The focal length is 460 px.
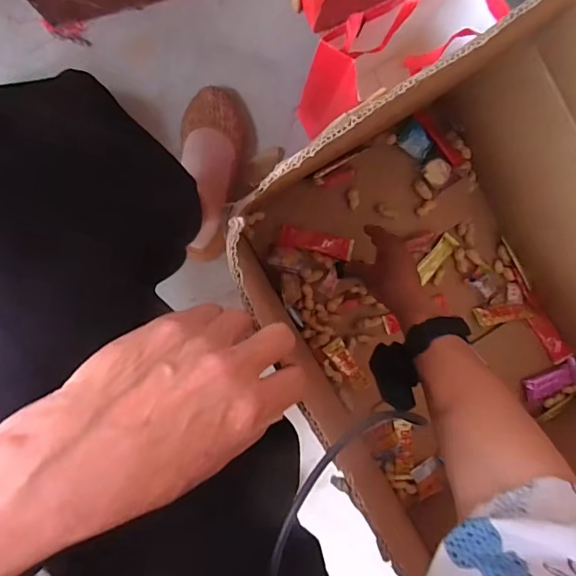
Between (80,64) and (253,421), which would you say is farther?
(80,64)

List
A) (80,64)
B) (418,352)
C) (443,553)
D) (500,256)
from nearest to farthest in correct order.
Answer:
(443,553)
(418,352)
(80,64)
(500,256)

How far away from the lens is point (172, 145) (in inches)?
26.79

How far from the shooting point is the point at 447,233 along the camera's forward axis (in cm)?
71.2

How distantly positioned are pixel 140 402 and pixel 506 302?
66.1 centimetres

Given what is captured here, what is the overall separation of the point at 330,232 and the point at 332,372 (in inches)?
8.57

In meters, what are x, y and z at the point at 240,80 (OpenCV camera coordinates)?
(-0.071, -0.315, 0.682)

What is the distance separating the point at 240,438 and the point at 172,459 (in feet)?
0.11

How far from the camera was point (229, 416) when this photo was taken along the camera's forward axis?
0.22m

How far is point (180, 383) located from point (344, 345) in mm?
510

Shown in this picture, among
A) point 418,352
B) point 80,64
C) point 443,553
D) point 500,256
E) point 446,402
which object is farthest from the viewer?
point 500,256

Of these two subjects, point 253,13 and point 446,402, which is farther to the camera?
point 253,13

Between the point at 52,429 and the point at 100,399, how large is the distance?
22mm

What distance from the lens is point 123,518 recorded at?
204 millimetres

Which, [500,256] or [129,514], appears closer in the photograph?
[129,514]

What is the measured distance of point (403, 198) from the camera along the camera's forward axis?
663mm

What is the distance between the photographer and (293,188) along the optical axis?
0.67 metres

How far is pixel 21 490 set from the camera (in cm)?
18.9

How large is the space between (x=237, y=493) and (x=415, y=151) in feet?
1.74

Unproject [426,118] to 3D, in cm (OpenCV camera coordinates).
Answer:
(20.7, -25.1, 66.6)

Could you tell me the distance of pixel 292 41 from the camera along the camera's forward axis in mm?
664

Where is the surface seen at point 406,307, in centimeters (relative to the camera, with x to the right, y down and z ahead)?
(12.9, 2.1, 49.6)

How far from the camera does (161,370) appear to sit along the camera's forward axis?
221 mm
